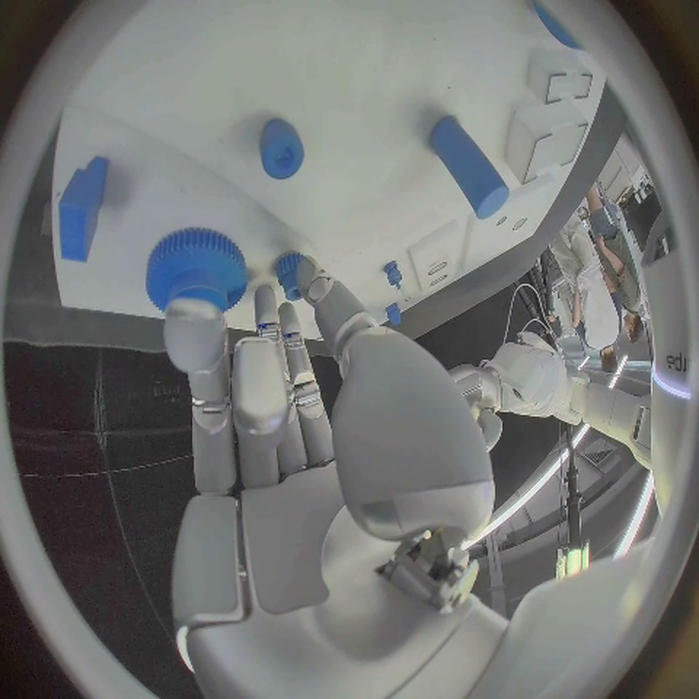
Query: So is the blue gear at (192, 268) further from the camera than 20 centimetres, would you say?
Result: No
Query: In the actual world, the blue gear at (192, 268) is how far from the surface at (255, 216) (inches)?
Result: 1.5 inches
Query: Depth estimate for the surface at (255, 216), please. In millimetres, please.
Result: 84 millimetres
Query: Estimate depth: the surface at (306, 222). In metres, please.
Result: 0.090 metres
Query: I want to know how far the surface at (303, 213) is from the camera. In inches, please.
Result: 3.4 inches
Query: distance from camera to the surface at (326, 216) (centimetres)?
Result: 9.3 centimetres
